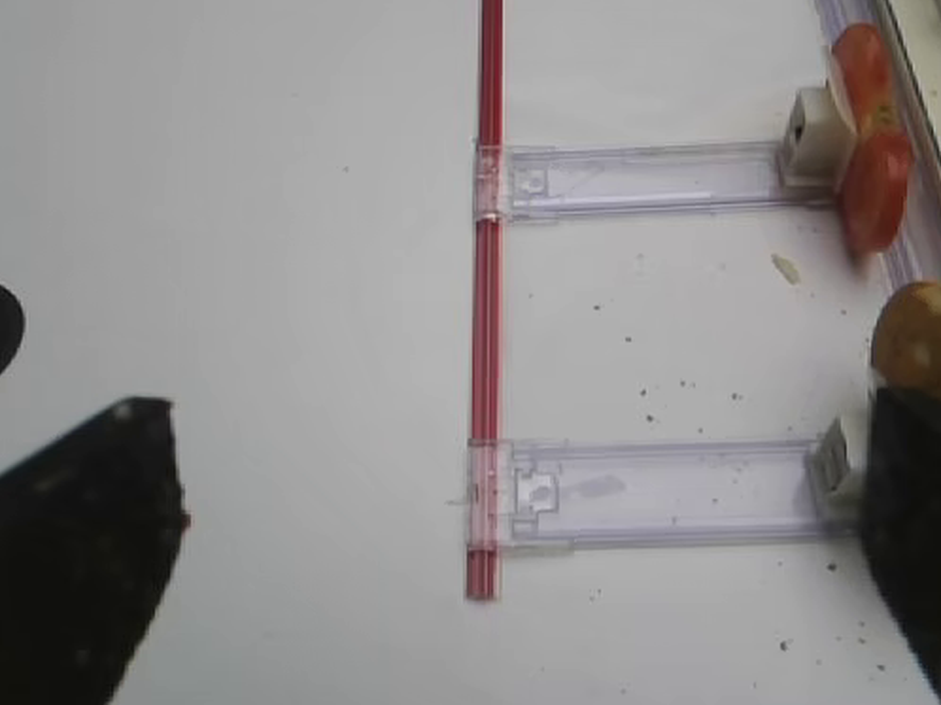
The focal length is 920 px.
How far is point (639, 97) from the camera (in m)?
0.403
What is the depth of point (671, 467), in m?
0.316
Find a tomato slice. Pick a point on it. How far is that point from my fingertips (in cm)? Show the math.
Where the fingertips would meet: pixel (523, 458), depth ≈ 12.1 cm
Tomato slice: pixel (873, 197), depth ≈ 32.5 cm
Ahead = object depth − fingertip depth = 32.5 − 12.1 = 20.4 cm
Right of the fingertips ≈ 12.4 cm
Down from the fingertips ≈ -4.4 cm
Total distance = √(ahead² + right² + down²) = √(20.4² + 12.4² + (-4.4)²) = 24.3 cm
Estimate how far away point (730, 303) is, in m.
0.348
